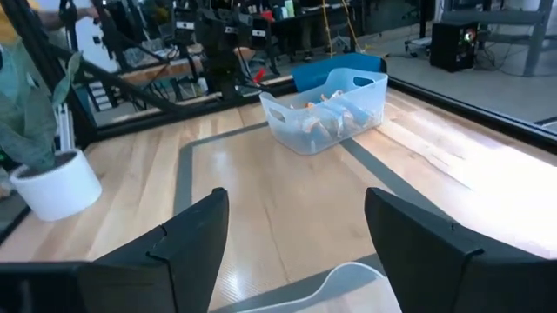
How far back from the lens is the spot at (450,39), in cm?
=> 300.4 centimeters
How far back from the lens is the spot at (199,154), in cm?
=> 53.1 centimeters
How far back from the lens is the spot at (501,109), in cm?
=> 216.9 centimeters
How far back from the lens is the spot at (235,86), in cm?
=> 73.2 centimeters
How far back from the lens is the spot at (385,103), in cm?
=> 58.0 centimeters
